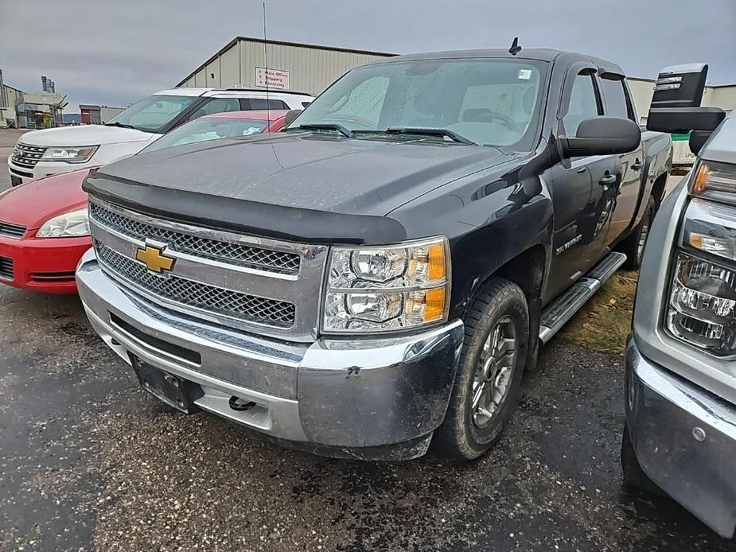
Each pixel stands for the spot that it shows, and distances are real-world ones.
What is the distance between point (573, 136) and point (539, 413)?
4.98 ft

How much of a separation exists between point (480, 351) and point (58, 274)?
292 centimetres

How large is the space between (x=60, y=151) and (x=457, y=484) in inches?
263

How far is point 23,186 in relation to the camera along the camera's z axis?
4.11 metres

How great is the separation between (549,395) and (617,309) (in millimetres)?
1744

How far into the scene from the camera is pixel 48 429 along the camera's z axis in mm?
2521

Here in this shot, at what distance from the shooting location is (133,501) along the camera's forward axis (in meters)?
2.08

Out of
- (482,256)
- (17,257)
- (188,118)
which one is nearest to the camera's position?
(482,256)

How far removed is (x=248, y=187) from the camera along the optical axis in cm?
186

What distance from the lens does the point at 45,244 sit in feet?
11.4

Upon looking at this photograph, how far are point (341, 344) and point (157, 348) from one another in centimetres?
78

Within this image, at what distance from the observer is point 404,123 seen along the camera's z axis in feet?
9.59

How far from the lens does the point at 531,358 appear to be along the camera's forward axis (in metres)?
2.77

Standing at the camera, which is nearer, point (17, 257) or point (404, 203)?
point (404, 203)

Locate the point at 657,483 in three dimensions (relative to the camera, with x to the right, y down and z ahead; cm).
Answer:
(83, 59, 152)

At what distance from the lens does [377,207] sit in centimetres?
169

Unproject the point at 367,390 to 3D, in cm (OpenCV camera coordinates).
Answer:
(0, 35, 163)

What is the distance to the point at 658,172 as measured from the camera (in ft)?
16.5

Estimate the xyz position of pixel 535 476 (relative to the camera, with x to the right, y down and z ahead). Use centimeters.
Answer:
(73, 86, 229)

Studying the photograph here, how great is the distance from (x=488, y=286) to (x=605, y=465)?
3.31 ft

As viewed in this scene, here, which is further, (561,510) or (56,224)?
(56,224)

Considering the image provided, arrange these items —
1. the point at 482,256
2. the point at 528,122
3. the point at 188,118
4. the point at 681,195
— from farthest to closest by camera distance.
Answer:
the point at 188,118, the point at 528,122, the point at 482,256, the point at 681,195

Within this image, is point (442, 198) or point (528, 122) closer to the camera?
point (442, 198)
